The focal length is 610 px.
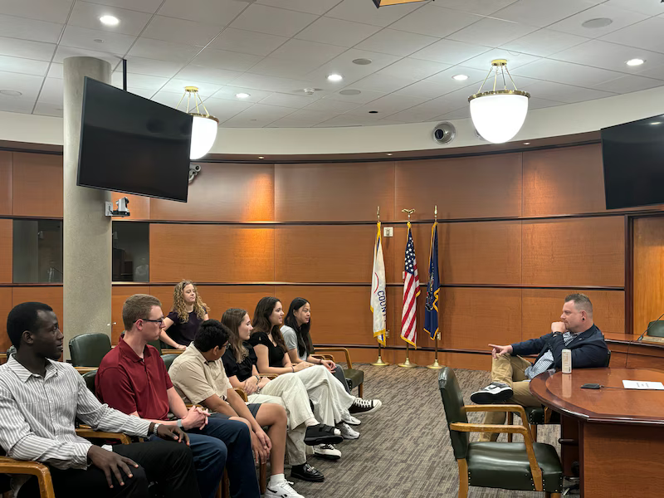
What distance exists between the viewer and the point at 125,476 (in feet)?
9.07

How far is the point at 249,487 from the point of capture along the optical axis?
139 inches

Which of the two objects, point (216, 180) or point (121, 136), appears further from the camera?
point (216, 180)

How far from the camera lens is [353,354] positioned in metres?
9.41

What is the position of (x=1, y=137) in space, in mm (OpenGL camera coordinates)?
(-4369, 1474, -8078)

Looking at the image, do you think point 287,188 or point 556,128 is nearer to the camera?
point 556,128

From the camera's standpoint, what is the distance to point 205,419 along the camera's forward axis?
3.50m

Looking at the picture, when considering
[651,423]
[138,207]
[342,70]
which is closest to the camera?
[651,423]

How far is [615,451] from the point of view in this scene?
2.93 meters

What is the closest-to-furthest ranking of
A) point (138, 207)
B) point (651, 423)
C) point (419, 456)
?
point (651, 423), point (419, 456), point (138, 207)

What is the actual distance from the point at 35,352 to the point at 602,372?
3.52 meters

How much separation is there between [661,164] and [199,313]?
4901mm

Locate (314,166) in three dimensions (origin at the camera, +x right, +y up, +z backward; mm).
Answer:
(-264, 1283, -9500)

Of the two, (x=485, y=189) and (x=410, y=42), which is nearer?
(x=410, y=42)

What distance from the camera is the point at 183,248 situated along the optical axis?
368 inches

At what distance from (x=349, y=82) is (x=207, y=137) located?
5.69 ft

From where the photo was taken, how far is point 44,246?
885 centimetres

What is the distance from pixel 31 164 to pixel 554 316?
7.53m

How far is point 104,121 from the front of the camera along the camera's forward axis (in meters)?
5.18

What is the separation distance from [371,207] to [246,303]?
2.43m

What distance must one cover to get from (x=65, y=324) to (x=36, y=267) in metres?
3.50

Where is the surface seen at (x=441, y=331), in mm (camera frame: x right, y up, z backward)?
(1631, -1225, -9070)

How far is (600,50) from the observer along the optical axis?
5.78 metres
